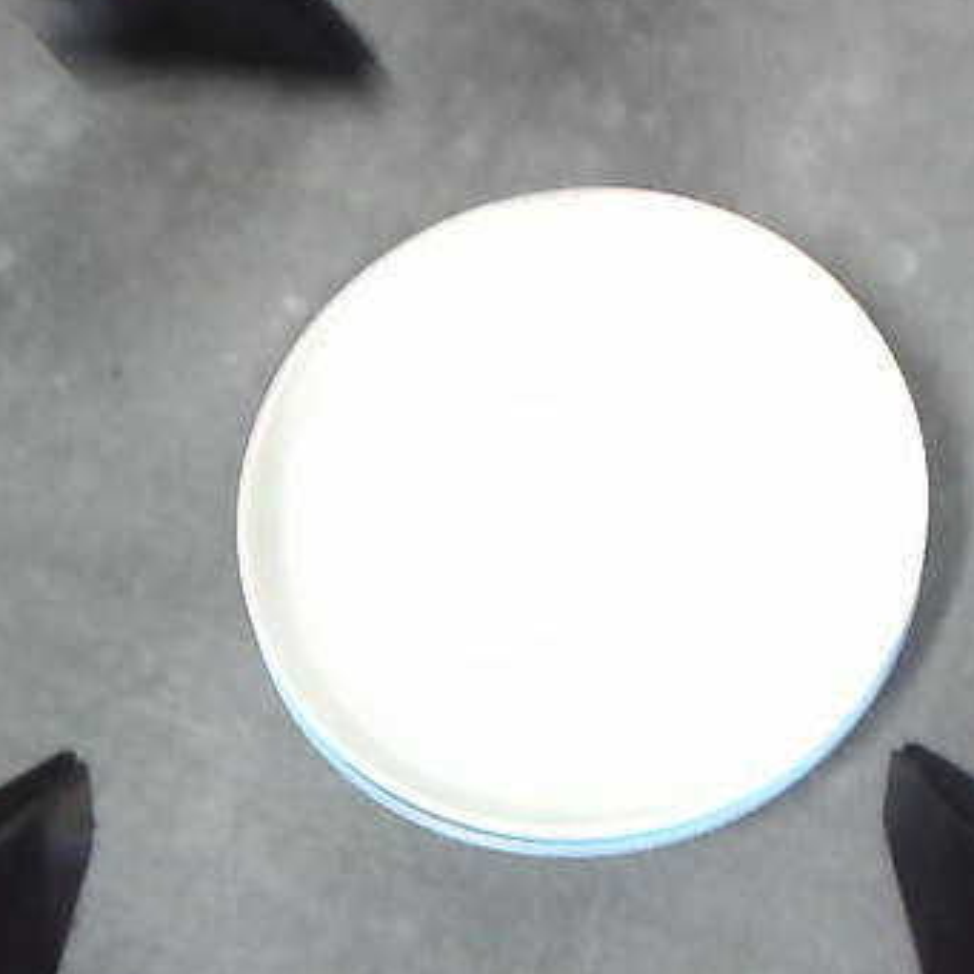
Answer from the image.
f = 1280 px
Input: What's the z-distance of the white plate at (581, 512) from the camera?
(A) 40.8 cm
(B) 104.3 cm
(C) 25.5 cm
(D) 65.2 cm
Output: A
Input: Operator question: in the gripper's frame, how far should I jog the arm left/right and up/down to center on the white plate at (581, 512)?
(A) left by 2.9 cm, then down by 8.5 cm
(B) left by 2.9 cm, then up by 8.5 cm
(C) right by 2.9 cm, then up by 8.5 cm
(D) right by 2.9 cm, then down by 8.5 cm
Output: D
